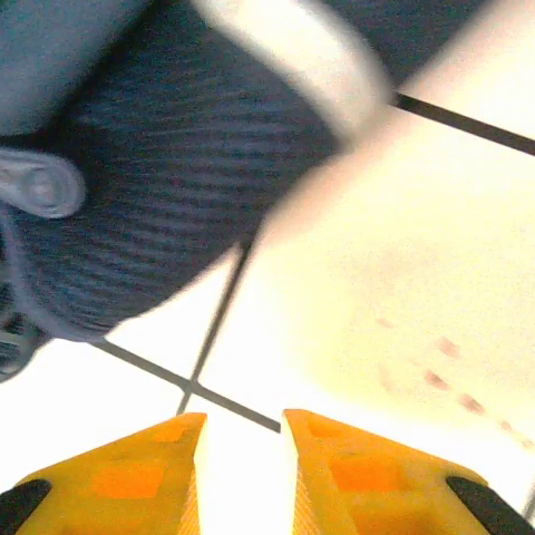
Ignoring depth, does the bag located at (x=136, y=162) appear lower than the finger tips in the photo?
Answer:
no
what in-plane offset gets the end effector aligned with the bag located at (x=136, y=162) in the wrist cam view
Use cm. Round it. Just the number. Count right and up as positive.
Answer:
(-2, +5)
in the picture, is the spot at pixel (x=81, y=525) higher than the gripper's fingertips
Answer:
no
